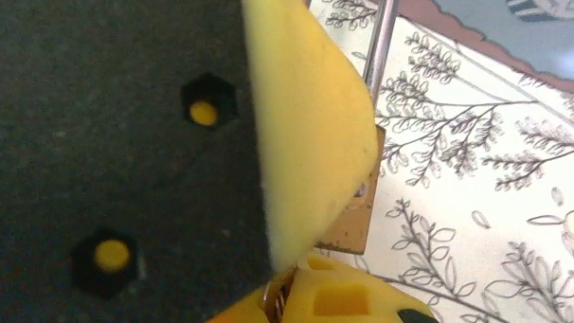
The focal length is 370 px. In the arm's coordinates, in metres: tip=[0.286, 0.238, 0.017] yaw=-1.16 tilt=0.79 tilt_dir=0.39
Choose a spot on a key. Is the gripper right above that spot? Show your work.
Key: pixel (274, 308)
Going straight down, the gripper lands at: (278, 270)
Offset right in the picture ~ -0.002 m
Offset up in the picture ~ -0.007 m
Picture right, in the arm's axes = (cos(yaw), sin(yaw)) = (cos(-1.16), sin(-1.16)) = (0.399, -0.917)
Picture up, in the arm's axes = (-sin(yaw), cos(yaw)) = (0.917, 0.399)
Move = offset right * picture right + offset up * picture up = -0.002 * (0.399, -0.917) + (-0.007) * (0.917, 0.399) = (-0.007, -0.001) m
Goal = tip + move = (0.286, 0.238) + (-0.007, -0.001) = (0.279, 0.237) m
Length of the move = sqrt((-0.007)**2 + (-0.001)**2) = 0.007 m
Lined up (within 0.02 m)? 0.007 < 0.02, so yes
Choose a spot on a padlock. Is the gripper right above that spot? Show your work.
Padlock: pixel (356, 229)
Going straight down, the gripper lands at: (278, 270)
Offset right in the picture ~ 0.014 m
Offset up in the picture ~ 0.007 m
Picture right, in the arm's axes = (cos(yaw), sin(yaw)) = (cos(-1.16), sin(-1.16)) = (0.399, -0.917)
Picture up, in the arm's axes = (-sin(yaw), cos(yaw)) = (0.917, 0.399)
Move = offset right * picture right + offset up * picture up = 0.014 * (0.399, -0.917) + 0.007 * (0.917, 0.399) = (0.012, -0.010) m
Goal = tip + move = (0.286, 0.238) + (0.012, -0.010) = (0.298, 0.228) m
Length of the move = sqrt(0.012**2 + (-0.010)**2) = 0.016 m
Lined up (within 0.02 m)? 0.016 < 0.02, so yes
